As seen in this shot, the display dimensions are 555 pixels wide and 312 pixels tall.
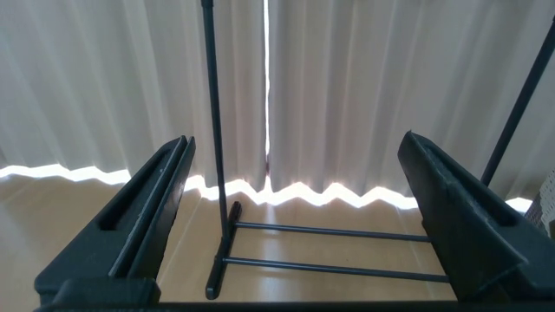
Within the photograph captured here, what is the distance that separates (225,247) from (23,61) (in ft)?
3.380

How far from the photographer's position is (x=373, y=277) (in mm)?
898

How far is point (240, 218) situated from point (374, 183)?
1.863ft

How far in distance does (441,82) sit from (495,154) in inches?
12.65

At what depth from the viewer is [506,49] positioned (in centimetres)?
88.5

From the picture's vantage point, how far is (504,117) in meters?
0.988

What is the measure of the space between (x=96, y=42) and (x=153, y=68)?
0.210 metres

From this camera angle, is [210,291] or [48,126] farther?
[48,126]

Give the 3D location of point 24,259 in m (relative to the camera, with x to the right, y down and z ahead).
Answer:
(-0.846, 0.360, 0.958)

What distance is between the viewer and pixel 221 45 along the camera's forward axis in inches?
38.65

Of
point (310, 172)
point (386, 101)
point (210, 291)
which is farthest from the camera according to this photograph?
point (310, 172)

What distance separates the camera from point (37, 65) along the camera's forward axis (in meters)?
1.081

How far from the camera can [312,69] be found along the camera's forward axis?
3.209ft

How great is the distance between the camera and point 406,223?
1.103 m

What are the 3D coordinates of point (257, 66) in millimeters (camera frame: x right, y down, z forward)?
(-63, -299, 978)

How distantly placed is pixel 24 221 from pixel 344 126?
1.293 meters

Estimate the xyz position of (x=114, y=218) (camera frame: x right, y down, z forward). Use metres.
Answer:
(-0.076, 0.031, 0.135)

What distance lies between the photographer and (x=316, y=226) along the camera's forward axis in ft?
3.589

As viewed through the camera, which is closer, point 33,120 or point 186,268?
point 186,268

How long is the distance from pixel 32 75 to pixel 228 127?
0.781 metres

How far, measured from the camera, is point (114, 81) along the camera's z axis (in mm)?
1076

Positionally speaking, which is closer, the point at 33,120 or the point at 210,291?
the point at 210,291

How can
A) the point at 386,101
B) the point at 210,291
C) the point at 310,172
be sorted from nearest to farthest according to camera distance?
the point at 210,291, the point at 386,101, the point at 310,172
